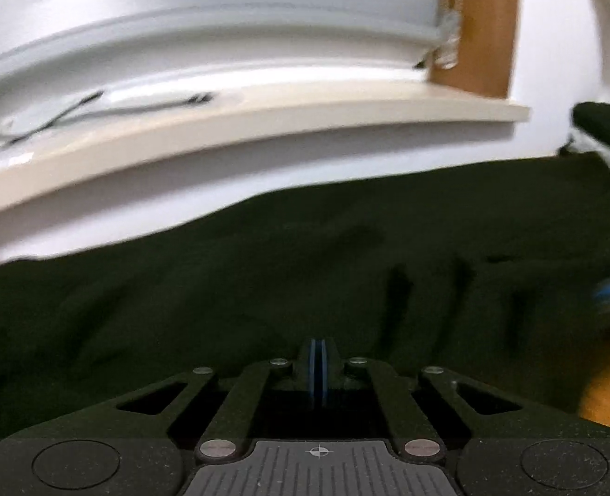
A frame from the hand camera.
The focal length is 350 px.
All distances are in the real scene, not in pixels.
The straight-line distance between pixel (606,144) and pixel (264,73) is 74.7 cm.
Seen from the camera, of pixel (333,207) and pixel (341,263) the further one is pixel (333,207).
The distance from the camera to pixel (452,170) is 44.1 cm.
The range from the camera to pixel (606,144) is 54.7 cm.
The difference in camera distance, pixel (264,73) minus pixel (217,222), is 8.6 cm.
